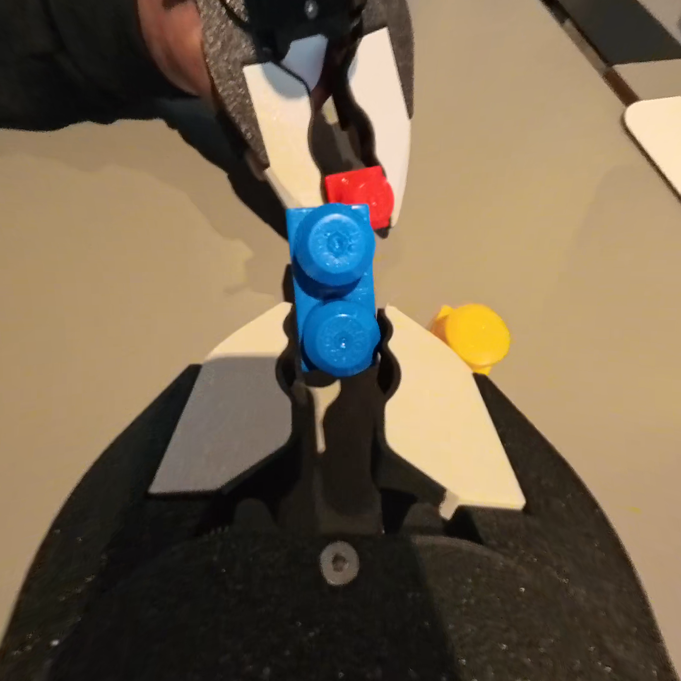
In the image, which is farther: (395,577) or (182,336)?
(182,336)

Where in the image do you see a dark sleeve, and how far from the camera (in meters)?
(68, 31), 0.186 meters

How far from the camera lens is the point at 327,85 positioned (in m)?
0.183

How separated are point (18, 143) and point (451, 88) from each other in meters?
0.326

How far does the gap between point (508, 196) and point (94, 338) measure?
28.1cm

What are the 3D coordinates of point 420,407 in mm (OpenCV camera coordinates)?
(19, 16, 80)

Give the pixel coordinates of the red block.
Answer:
(363, 194)

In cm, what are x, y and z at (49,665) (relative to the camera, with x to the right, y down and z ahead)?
(-3.4, 3.8, 4.0)

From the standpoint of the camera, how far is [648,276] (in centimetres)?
22.3

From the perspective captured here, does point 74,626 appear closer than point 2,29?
Yes

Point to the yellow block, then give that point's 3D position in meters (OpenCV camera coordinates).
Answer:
[472,336], at (0.053, -0.002, 0.135)

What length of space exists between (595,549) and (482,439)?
24 mm

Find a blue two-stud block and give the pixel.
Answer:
[333,276]

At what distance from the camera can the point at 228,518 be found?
0.066m

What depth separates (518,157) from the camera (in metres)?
0.253

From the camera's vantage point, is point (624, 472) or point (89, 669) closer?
point (89, 669)

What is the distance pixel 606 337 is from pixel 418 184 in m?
0.156

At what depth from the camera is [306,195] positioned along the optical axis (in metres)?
0.170

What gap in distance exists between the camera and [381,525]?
0.527 feet

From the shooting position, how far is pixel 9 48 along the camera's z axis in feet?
0.621

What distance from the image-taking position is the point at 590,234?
0.232m
